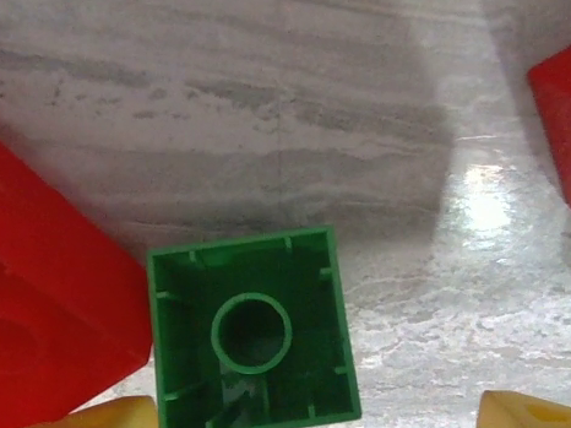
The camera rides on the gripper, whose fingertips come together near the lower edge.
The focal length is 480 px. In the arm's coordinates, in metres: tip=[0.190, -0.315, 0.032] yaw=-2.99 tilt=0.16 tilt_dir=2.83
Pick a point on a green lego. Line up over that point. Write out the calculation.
Green lego: pixel (251, 351)
Where the gripper would land: (303, 352)
Offset right in the image ≈ -0.011 m
Offset up in the image ≈ 0.011 m
Image right, in the arm's axes = (cos(yaw), sin(yaw)) = (cos(-2.99), sin(-2.99)) = (-0.989, -0.151)
Image up, in the arm's axes = (-sin(yaw), cos(yaw)) = (0.151, -0.989)
Move = offset right · image right + offset up · image up = -0.011 · (-0.989, -0.151) + 0.011 · (0.151, -0.989) = (0.013, -0.009) m
Target = tip + move = (0.190, -0.315) + (0.013, -0.009) = (0.203, -0.324) m
Length of the move = √(0.013² + (-0.009)²) = 0.016 m
Lined up already (within 0.02 m)? 0.016 < 0.02, so yes
